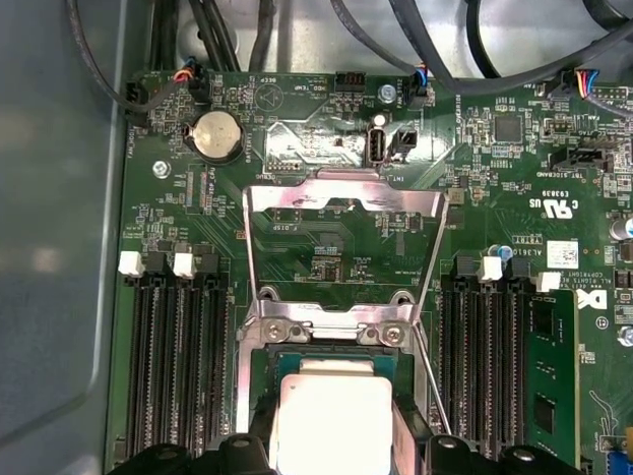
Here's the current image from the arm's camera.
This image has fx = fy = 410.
distance from camera to the point at column 500, row 127: 6.8 inches
depth reading for the point at column 201, row 77: 6.3 inches
depth reading for the point at column 485, row 299: 6.3 inches
lens-to-point at column 381, row 12 distance: 7.5 inches
the point at column 252, row 51 depth estimate: 7.4 inches
d(the point at column 252, row 51, the point at column 201, row 77): 1.6 inches
depth reading for the point at column 473, row 180: 6.7 inches
